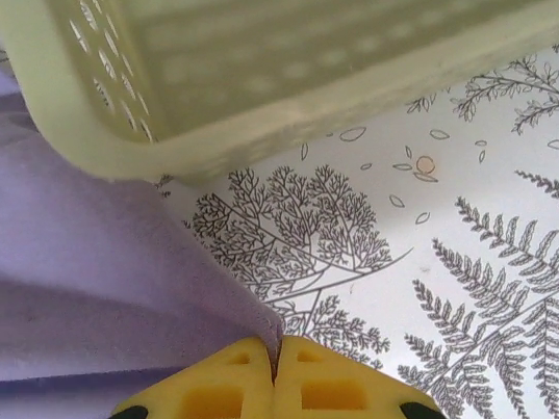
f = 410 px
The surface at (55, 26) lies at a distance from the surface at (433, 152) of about 14.0cm.
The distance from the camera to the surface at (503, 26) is 8.3cm.
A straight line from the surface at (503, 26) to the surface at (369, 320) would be 10.9cm long.
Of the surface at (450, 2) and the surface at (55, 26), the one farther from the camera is the surface at (450, 2).
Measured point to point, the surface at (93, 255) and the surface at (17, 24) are 9.0cm apart.
